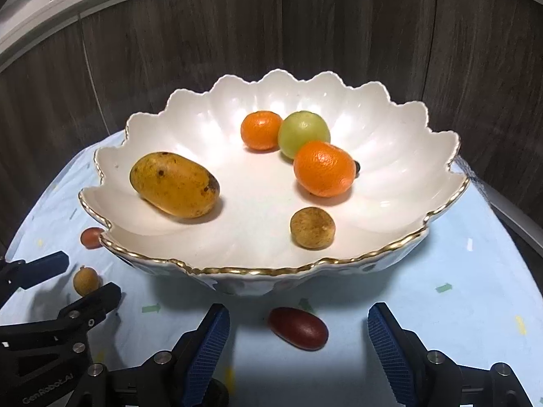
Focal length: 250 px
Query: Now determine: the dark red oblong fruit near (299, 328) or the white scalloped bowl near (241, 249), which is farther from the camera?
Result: white scalloped bowl
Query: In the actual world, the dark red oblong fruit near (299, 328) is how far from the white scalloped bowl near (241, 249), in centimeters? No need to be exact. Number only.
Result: 7
